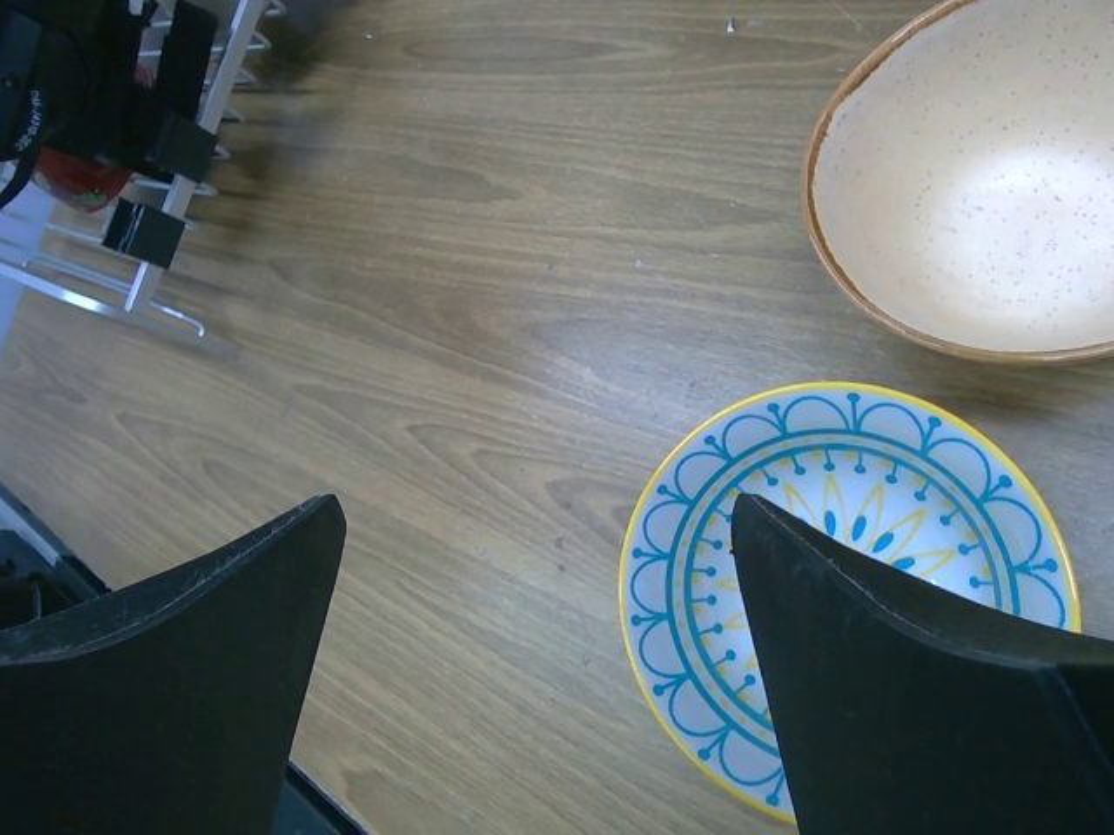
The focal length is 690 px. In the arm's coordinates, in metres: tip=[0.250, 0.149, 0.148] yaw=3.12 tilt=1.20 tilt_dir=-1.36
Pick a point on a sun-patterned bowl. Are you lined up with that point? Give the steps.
Sun-patterned bowl: pixel (867, 461)
Spot straight below the gripper: (689, 543)
Offset right in the image ~ 0.057 m
Offset up in the image ~ 0.024 m
Image right, in the arm's axes = (cos(yaw), sin(yaw)) = (cos(3.12), sin(3.12)) = (-1.000, 0.022)
Image up, in the arm's axes = (-sin(yaw), cos(yaw)) = (-0.022, -1.000)
Move = offset right * image right + offset up * image up = 0.057 * (-1.000, 0.022) + 0.024 * (-0.022, -1.000) = (-0.058, -0.023) m
Goal = tip + move = (0.250, 0.149) + (-0.058, -0.023) = (0.192, 0.126) m
Length of the move = sqrt((-0.058)**2 + (-0.023)**2) = 0.062 m
Lined up (within 0.02 m)? 0.062 >= 0.02, so no
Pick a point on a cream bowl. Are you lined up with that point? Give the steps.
Cream bowl: pixel (961, 157)
Spot straight below the gripper: (689, 543)
Offset right in the image ~ 0.099 m
Offset up in the image ~ 0.124 m
Image right, in the arm's axes = (cos(yaw), sin(yaw)) = (cos(3.12), sin(3.12)) = (-1.000, 0.022)
Image up, in the arm's axes = (-sin(yaw), cos(yaw)) = (-0.022, -1.000)
Move = offset right * image right + offset up * image up = 0.099 * (-1.000, 0.022) + 0.124 * (-0.022, -1.000) = (-0.102, -0.122) m
Goal = tip + move = (0.250, 0.149) + (-0.102, -0.122) = (0.148, 0.027) m
Length of the move = sqrt((-0.102)**2 + (-0.122)**2) = 0.159 m
Lined up (within 0.02 m)? 0.159 >= 0.02, so no
